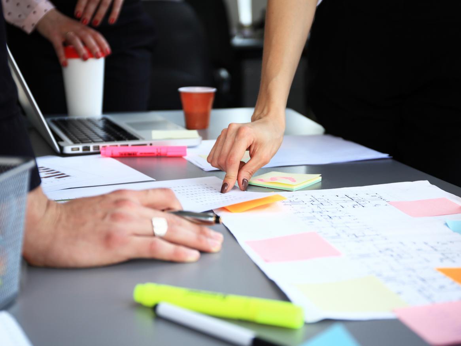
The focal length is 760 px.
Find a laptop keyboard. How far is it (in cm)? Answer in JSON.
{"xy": [92, 130], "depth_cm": 109.5}
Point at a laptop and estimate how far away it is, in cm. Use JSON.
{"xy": [93, 127], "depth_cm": 111.9}
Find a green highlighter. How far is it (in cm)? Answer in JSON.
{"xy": [222, 305], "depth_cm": 59.9}
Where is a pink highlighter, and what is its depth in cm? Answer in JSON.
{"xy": [144, 151], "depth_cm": 99.7}
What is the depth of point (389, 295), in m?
0.63
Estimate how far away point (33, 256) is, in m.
0.66
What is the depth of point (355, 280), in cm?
65.0
